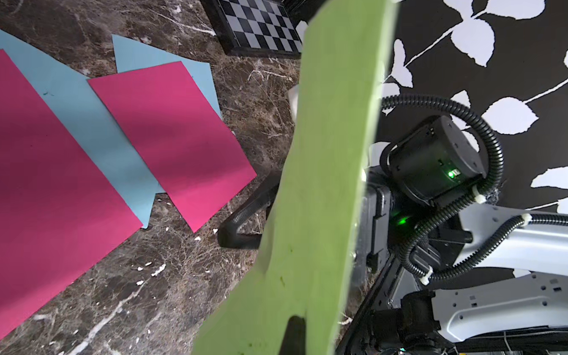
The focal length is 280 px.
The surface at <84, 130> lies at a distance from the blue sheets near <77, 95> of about 4.2 centimeters.
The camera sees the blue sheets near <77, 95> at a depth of 33.0 centimeters.
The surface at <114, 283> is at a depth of 29.6 centimeters.
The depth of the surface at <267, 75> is 62.2 centimeters.
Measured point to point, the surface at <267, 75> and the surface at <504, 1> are 53.4 centimeters apart.
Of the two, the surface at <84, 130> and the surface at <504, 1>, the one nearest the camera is the surface at <84, 130>.
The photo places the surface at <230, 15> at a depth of 54.5 centimeters.
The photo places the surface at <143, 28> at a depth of 42.6 centimeters.
